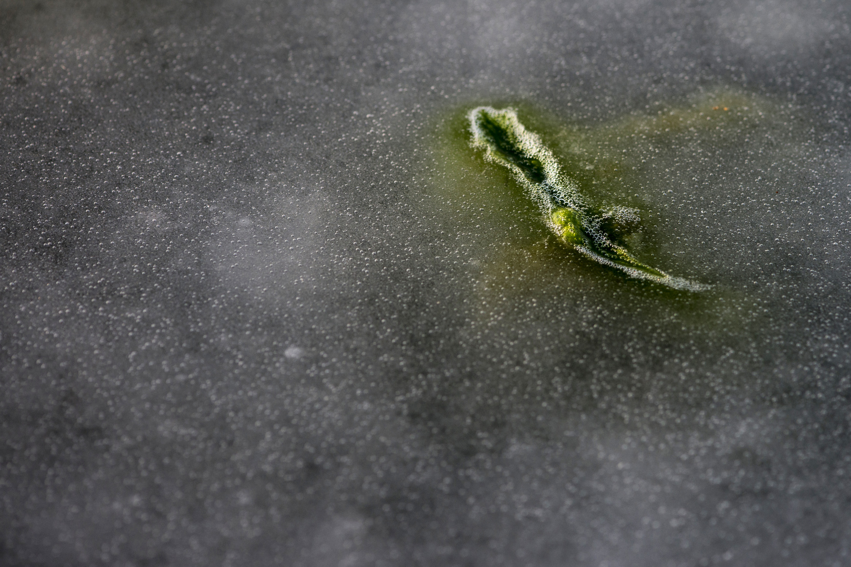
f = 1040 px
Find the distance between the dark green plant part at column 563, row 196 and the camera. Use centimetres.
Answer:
Approx. 25.0 cm.
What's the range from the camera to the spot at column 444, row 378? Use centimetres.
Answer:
Approx. 22.2 cm.
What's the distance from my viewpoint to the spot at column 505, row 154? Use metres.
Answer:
Approx. 0.260 m.
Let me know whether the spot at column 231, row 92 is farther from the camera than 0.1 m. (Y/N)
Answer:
Y.
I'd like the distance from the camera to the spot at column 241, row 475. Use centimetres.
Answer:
Approx. 21.0 cm.
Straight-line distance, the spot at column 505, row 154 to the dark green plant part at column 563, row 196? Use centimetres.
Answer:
Approx. 2.0 cm.
